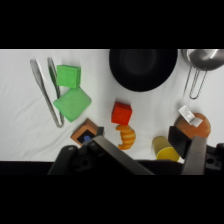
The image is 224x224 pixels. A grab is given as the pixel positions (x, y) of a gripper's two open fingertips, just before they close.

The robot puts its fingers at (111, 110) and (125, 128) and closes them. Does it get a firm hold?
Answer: No

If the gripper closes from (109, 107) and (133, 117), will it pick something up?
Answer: Yes

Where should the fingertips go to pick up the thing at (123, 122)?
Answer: [[110, 110], [132, 115]]

